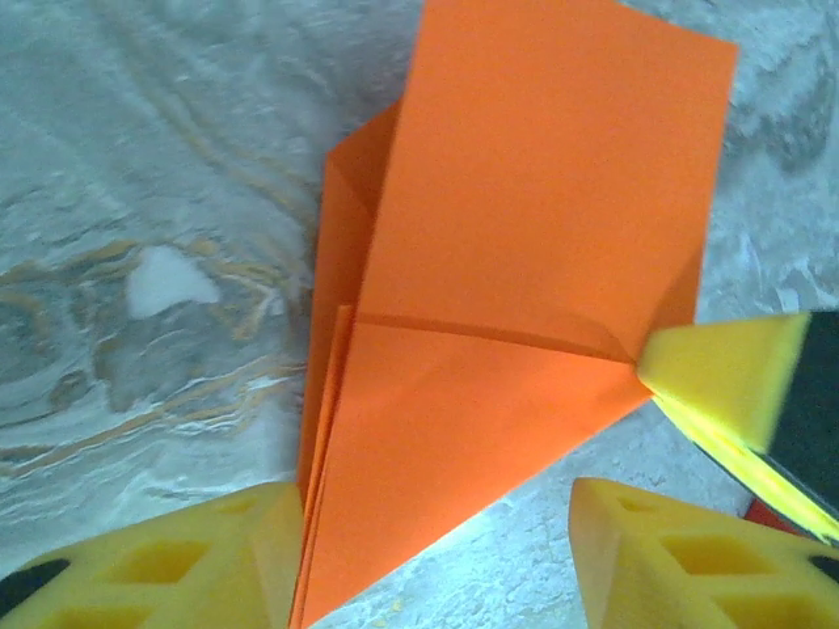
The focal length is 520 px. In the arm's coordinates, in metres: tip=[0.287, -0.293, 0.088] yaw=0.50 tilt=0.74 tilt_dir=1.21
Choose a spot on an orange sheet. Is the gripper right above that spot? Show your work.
Orange sheet: at (522, 206)
Where the gripper would land: (330, 454)
Gap right in the picture ≈ 0.043 m
Gap up in the picture ≈ 0.064 m
Picture right, in the arm's axes = (cos(yaw), sin(yaw)) = (cos(0.50), sin(0.50)) = (0.878, 0.479)
Picture up, in the arm's axes = (-sin(yaw), cos(yaw)) = (-0.479, 0.878)
Move = gap right × picture right + gap up × picture up = 0.043 × (0.878, 0.479) + 0.064 × (-0.479, 0.878) = (0.007, 0.077) m
New position = tip + move = (0.287, -0.293) + (0.007, 0.077) = (0.294, -0.216) m
Distance to move = √(0.007² + 0.077²) = 0.077 m
Lined up (within 0.02 m)? 0.077 ≥ 0.02, so no
